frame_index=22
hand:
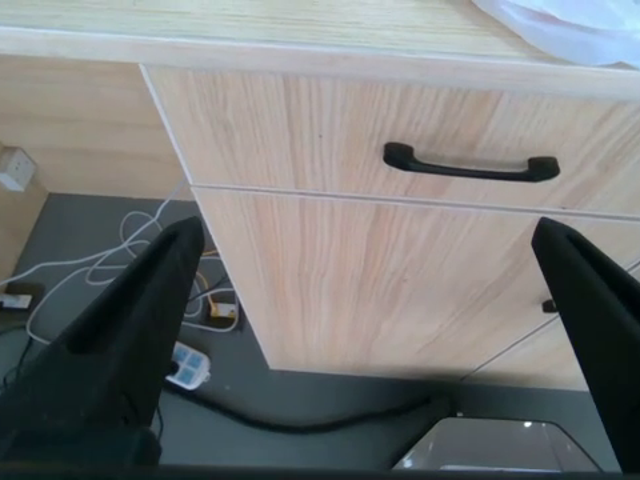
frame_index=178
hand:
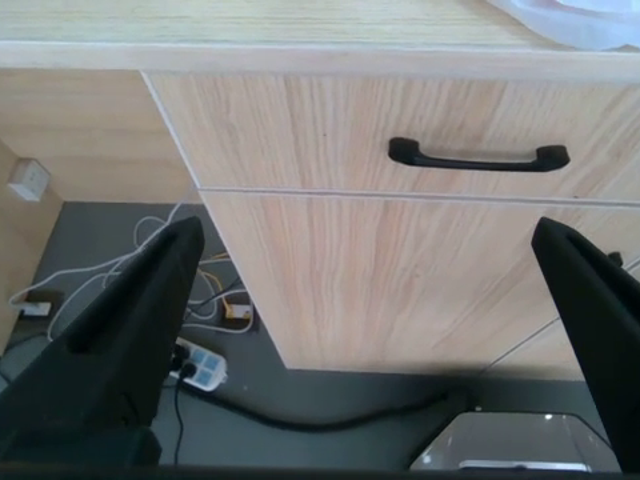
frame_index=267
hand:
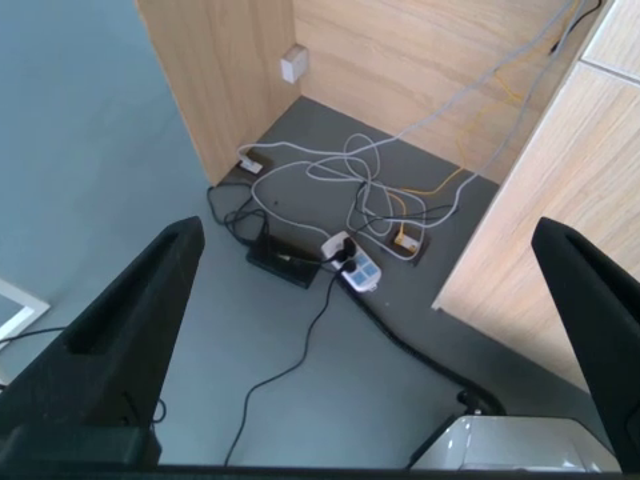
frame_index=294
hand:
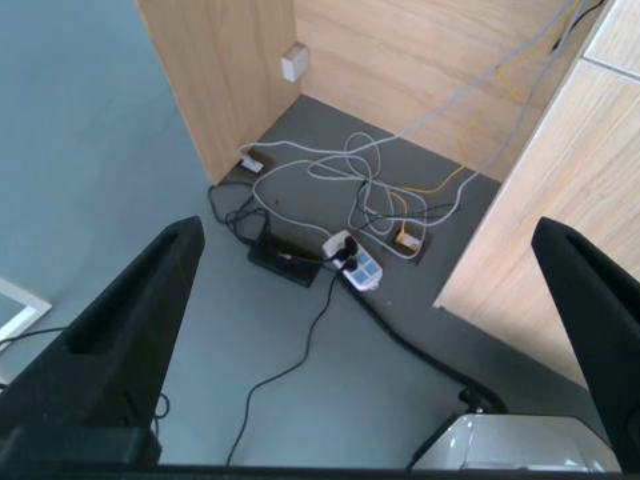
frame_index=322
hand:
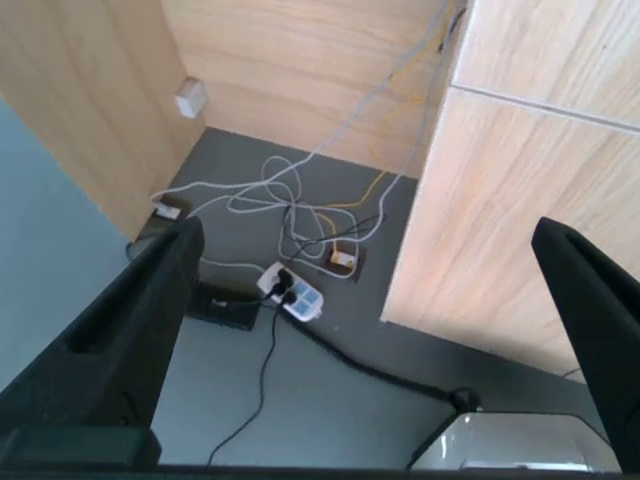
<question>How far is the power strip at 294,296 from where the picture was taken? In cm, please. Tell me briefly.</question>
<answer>Looks like 105cm.</answer>
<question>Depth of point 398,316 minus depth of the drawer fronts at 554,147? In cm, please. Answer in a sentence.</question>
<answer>Point 398,316 sits 51cm further back.</answer>
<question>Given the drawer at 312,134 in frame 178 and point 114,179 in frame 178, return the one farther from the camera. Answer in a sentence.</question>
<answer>That's point 114,179 in frame 178.</answer>
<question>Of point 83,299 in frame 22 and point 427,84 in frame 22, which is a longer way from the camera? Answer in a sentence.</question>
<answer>That's point 83,299 in frame 22.</answer>
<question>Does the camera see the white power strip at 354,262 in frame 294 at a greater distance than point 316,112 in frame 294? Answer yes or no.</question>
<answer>No.</answer>
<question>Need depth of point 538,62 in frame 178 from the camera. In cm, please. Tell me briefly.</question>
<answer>24cm.</answer>
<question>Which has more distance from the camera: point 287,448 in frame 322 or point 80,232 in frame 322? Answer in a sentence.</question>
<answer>Point 80,232 in frame 322 is more distant.</answer>
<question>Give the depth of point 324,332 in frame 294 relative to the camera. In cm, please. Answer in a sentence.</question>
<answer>The depth is 103cm.</answer>
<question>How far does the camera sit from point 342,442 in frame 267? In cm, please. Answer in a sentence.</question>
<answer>It's about 92cm away.</answer>
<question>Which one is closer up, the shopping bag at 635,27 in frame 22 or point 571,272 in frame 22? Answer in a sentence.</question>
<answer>The closer one is point 571,272 in frame 22.</answer>
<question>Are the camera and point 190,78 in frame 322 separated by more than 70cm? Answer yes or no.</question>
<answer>Yes.</answer>
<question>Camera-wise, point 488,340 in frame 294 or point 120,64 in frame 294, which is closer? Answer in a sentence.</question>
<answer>Point 488,340 in frame 294 is in front.</answer>
